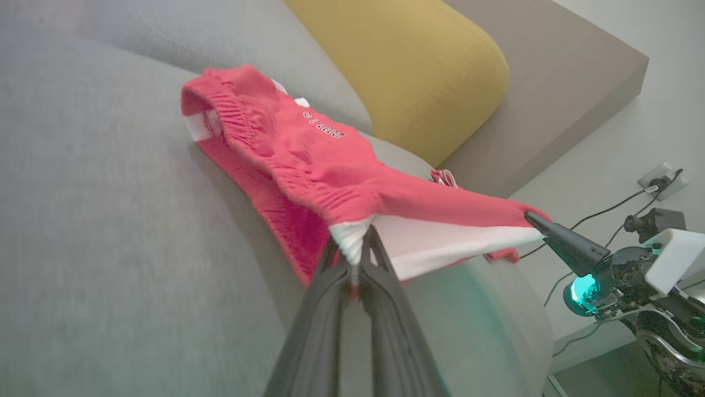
how much behind the spot at pixel (165, 222) is the spot at pixel (630, 89)
[A] 59.9 cm [B] 96.5 cm [C] 23.1 cm [D] 37.2 cm
A
Compute the depth of the spot at pixel (490, 184) in camera coordinates.
[A] 8.3 cm [B] 18.1 cm [C] 39.6 cm [D] 86.6 cm
D
How much farther into the scene does the spot at pixel (240, 242) lie than the spot at pixel (63, 267)?
[A] 5.9 cm [B] 4.1 cm [C] 8.5 cm [D] 12.1 cm
A
So how far away from us is the spot at pixel (500, 185) in this picture?
[A] 85.5 cm [B] 38.9 cm [C] 187.8 cm
A
In this image, is the spot at pixel (495, 48) over 100 cm away from the camera?
[A] No [B] Yes
A
How far is the spot at pixel (490, 184) to the spot at pixel (63, 267)?
[A] 95.5 cm [B] 46.0 cm [C] 22.2 cm
A
